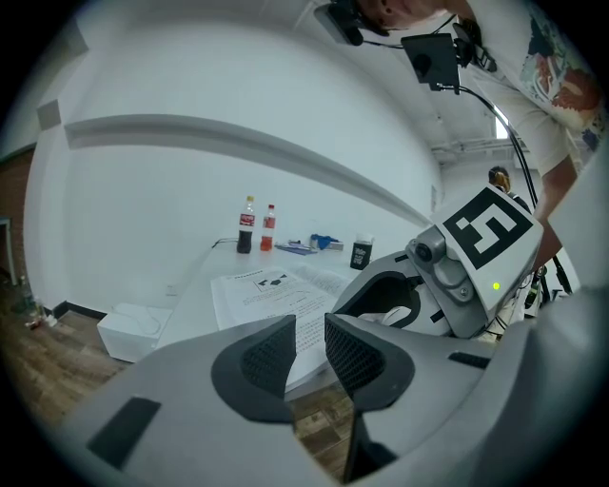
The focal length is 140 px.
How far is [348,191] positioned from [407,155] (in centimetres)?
126.9

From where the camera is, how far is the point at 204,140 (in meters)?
0.726

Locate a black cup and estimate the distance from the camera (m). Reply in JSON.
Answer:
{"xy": [361, 254], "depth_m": 0.590}

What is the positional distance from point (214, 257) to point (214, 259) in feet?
0.097

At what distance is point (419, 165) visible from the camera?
1841 mm

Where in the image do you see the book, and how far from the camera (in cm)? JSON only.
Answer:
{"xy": [271, 296], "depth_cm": 23.3}

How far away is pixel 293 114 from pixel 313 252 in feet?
3.361

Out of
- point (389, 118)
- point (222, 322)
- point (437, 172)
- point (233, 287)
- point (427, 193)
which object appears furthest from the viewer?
point (437, 172)

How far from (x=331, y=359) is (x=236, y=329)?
0.071 m

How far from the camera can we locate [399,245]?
1.978 metres

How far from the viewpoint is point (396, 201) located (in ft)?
5.560

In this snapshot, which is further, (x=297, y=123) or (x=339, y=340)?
(x=297, y=123)

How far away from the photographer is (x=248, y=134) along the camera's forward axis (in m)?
0.797

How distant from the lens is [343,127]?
107.4 cm

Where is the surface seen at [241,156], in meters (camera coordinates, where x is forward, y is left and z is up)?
(0.870, 0.489, 0.619)

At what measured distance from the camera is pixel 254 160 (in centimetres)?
91.9

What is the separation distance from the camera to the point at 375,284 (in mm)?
153

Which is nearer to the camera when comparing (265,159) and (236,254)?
(236,254)

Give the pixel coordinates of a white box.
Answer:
(131, 332)

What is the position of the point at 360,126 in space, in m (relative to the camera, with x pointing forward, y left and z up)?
(1.161, -0.495, 1.179)
